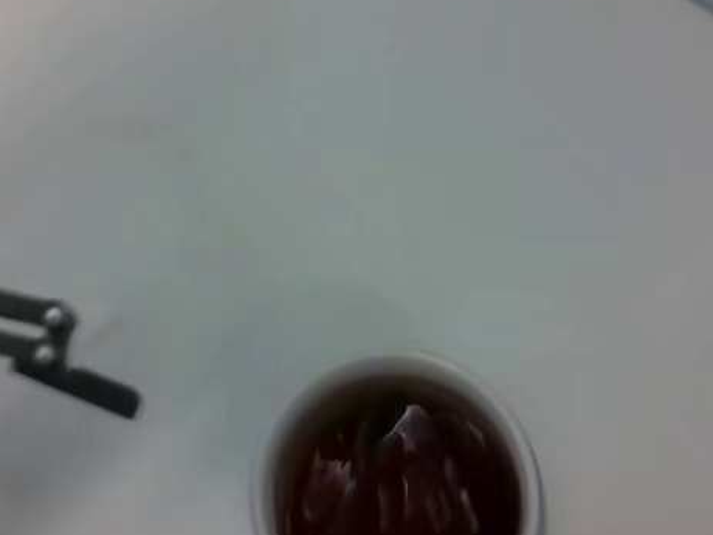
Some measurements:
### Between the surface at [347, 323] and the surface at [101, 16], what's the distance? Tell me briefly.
roughly 0.192 metres

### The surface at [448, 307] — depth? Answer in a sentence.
I'd say 0.377 metres.

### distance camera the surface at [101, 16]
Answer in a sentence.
Its depth is about 0.438 metres.

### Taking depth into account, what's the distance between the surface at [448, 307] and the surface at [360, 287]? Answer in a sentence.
They're about 0.037 metres apart.

